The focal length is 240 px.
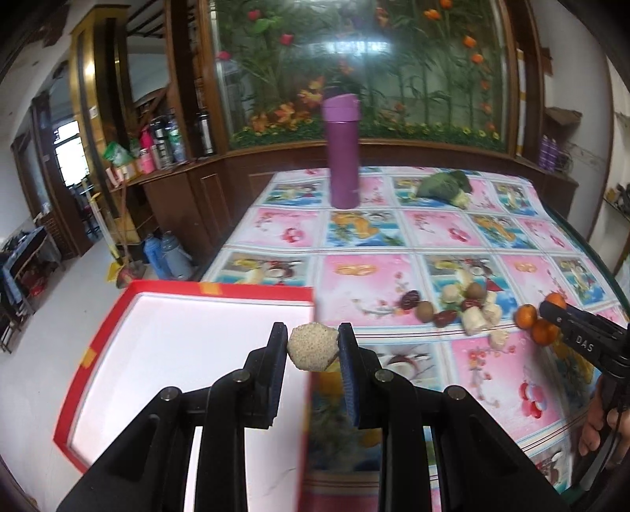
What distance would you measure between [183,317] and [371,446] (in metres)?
0.24

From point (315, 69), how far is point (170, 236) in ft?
4.35

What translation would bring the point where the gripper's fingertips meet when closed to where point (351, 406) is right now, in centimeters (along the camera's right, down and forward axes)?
(1.3, 1.1, -6.1)

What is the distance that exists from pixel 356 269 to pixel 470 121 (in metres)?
1.41

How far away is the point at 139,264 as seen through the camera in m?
1.68

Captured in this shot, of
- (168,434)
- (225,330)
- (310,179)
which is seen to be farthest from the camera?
(310,179)

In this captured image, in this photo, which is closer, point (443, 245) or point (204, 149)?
point (443, 245)

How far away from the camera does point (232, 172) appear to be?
1.35 m

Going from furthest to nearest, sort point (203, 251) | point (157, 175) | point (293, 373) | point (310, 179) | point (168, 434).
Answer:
point (203, 251) → point (157, 175) → point (310, 179) → point (293, 373) → point (168, 434)

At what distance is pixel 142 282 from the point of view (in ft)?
0.90

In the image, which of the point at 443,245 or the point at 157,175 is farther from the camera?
the point at 157,175

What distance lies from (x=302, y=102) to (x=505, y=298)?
1283mm

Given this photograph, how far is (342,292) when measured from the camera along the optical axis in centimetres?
29.4

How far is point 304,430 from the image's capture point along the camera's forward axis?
147 millimetres

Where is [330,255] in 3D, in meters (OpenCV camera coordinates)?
(0.026, -0.017, 0.354)

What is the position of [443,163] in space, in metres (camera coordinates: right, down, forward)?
(0.730, -0.576, 1.124)

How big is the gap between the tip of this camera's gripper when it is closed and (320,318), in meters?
0.14

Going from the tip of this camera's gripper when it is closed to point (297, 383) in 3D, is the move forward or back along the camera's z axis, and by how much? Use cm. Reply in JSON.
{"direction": "forward", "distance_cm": 6.9}

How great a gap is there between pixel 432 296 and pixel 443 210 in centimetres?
25.8

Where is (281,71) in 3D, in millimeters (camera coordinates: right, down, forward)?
(-169, -1065, 1000)

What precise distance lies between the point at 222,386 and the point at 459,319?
0.26 meters

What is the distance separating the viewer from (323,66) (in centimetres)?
96.1

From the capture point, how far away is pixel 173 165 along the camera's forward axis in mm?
1303

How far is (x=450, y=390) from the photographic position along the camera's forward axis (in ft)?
0.21

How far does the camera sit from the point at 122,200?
53.80 inches

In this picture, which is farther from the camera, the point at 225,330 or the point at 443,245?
the point at 443,245

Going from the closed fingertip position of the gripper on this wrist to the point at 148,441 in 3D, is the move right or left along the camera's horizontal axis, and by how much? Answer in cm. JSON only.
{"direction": "left", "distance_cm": 4.5}
